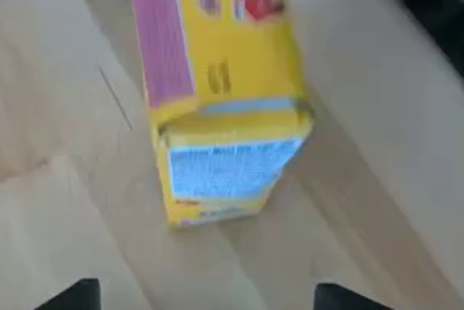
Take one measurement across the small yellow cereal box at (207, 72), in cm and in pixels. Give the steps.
Actual size ≈ 3.7 cm
Opposite edges: (145, 81), (300, 59)
Size in the image = √((300 − 145)² + (81 − 59)²) = 157 px
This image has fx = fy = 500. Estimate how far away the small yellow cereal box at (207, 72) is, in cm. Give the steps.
Distance = focal length × actual size ÷ size in the image = 500 × 3.7 ÷ 157 = 11.8 cm
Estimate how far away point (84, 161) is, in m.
0.246
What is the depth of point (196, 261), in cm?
23.2
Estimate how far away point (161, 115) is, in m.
0.118
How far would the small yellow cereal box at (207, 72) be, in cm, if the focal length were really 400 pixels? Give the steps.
Distance = focal length × actual size ÷ size in the image = 400 × 3.7 ÷ 157 = 9.4 cm
